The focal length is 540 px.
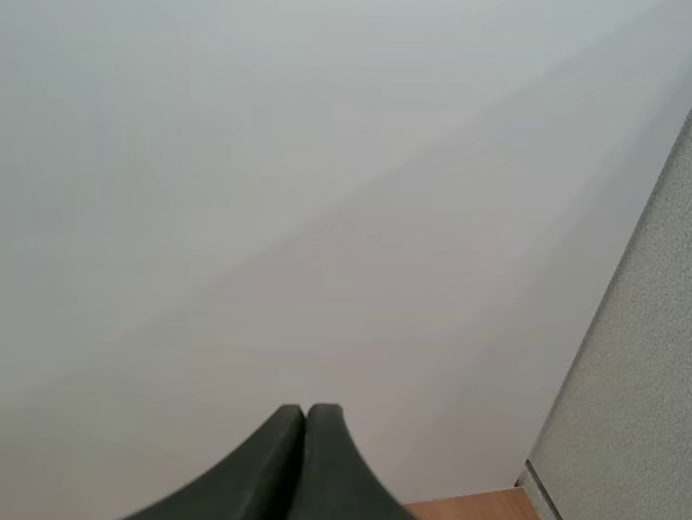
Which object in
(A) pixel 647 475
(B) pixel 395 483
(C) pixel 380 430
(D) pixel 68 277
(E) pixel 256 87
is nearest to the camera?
(E) pixel 256 87

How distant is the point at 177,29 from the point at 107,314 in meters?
0.222

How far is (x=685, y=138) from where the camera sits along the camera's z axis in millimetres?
445

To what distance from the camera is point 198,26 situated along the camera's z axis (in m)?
0.326

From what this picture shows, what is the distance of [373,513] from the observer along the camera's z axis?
6.6cm

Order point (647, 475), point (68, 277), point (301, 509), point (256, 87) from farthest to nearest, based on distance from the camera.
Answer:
point (647, 475), point (68, 277), point (256, 87), point (301, 509)

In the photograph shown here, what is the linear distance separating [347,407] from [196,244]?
240mm

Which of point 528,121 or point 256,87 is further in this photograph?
point 528,121

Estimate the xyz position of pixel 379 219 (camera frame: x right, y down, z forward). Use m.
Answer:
(0.026, -0.032, 0.426)

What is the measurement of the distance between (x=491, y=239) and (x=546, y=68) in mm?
145

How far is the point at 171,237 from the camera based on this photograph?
39.8 cm

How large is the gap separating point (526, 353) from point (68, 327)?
0.433m

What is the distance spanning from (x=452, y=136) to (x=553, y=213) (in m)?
0.130

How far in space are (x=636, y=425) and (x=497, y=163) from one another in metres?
0.298

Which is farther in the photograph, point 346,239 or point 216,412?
point 216,412

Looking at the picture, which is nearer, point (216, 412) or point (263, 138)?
point (263, 138)

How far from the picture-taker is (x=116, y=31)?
320 mm

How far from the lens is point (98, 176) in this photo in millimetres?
363

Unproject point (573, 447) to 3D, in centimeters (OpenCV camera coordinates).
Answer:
(26.1, 21.5, 59.3)

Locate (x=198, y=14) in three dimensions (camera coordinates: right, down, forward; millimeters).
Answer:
(-87, -144, 323)

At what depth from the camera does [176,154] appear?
0.365m

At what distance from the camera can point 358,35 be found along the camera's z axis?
34.7 cm

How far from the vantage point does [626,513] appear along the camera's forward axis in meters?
0.514
